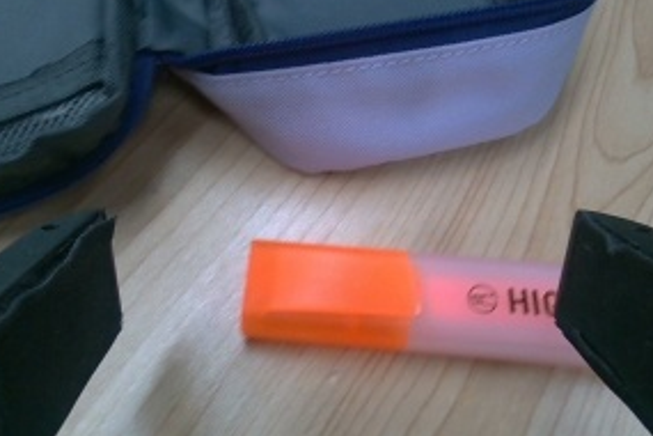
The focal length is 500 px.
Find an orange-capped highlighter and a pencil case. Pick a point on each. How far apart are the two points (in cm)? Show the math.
Orange-capped highlighter: at (351, 297), depth ~ 11.6 cm
Pencil case: at (372, 63), depth ~ 12.4 cm
Offset in the image plane ~ 5.8 cm
Depth offset = 12.4 - 11.6 = 0.8 cm
Straight-line distance = sqrt(offset in the image plane**2 + depth offset**2) = sqrt(5.8**2 + 0.8**2) = 5.9 cm
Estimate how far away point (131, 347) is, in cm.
12.3
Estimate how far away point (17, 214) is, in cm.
13.7
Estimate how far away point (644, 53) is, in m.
0.18
